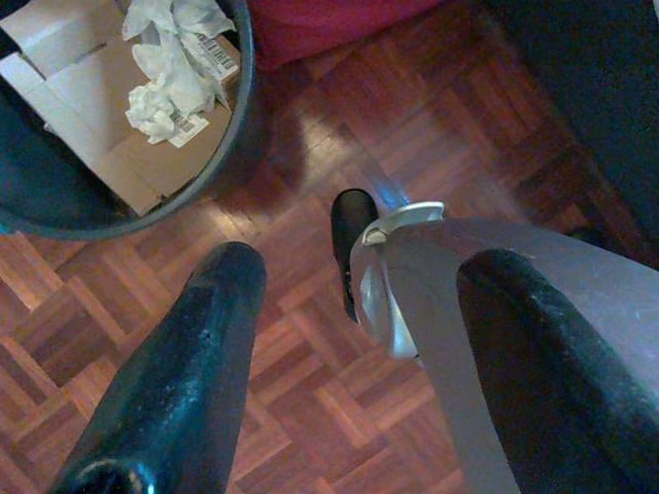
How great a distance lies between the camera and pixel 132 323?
0.641 meters

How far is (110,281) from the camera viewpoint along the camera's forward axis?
24.99 inches

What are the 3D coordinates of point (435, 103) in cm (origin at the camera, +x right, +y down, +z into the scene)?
(14.8, -20.1, 59.3)

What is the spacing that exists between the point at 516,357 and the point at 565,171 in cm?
61.6

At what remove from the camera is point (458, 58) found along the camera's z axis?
1.916 feet

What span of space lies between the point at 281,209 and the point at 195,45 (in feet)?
0.819

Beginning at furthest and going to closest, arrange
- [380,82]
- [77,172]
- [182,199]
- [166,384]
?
[380,82], [77,172], [182,199], [166,384]

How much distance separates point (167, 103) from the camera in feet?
1.535

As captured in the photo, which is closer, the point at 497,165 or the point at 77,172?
the point at 77,172

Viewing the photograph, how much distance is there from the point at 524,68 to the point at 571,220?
22.7 cm

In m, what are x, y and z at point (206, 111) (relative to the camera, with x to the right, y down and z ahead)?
(-0.143, -0.154, 0.483)

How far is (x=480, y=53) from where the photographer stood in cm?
58.2

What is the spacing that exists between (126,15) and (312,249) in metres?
0.361

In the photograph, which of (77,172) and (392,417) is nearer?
(77,172)

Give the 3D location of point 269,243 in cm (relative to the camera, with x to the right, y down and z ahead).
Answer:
(-9.2, -0.2, 62.4)

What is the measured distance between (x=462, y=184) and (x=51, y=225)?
500 mm

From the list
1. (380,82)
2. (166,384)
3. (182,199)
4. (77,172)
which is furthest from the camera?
(380,82)

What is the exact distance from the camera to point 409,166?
60.4 centimetres

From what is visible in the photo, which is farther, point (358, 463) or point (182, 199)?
point (358, 463)

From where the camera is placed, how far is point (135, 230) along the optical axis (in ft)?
1.132

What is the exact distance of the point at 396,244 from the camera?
0.259 meters

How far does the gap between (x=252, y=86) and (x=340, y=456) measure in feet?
1.871

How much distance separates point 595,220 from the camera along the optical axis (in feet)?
1.975
